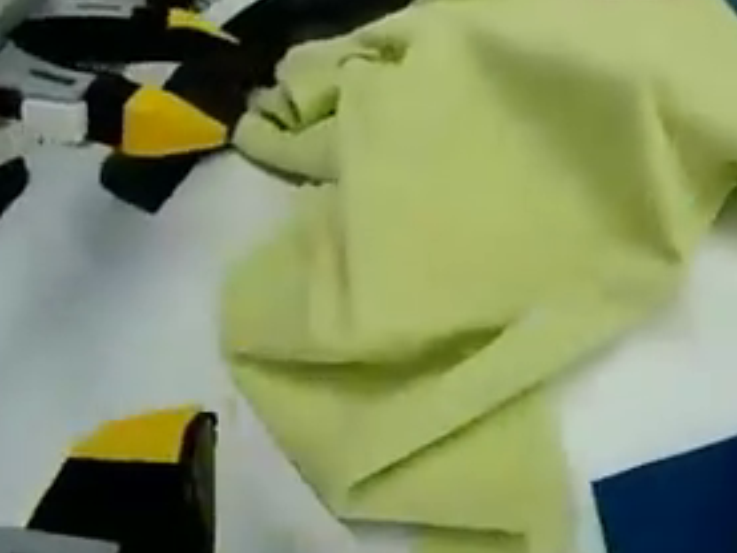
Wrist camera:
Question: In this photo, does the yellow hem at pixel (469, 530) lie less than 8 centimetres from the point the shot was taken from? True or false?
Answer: false

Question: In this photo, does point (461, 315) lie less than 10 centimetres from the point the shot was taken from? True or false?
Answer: false

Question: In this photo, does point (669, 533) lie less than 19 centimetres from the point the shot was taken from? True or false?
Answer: true

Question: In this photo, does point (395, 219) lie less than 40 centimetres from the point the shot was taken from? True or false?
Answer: true

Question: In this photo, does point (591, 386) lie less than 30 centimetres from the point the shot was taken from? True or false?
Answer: true

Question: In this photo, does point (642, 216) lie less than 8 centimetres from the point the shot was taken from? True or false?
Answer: false

